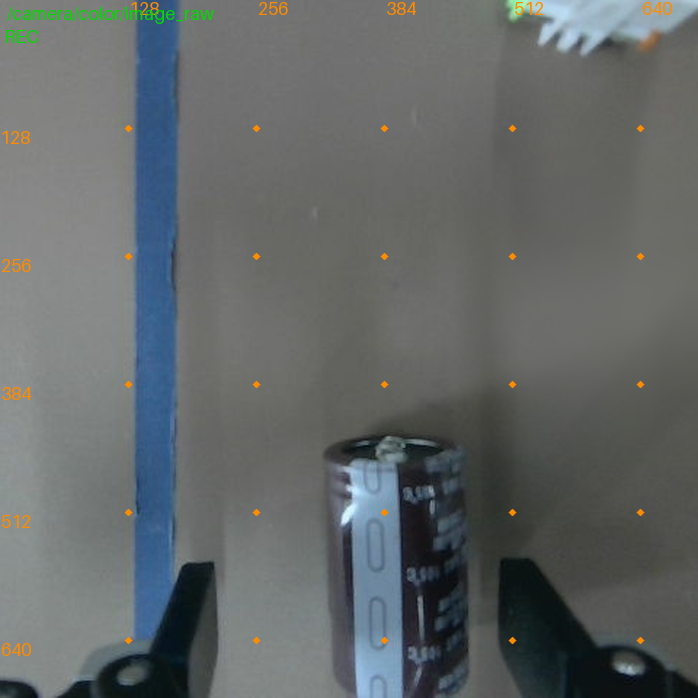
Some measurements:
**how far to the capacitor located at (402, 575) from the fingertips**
Approximately 31 millimetres.

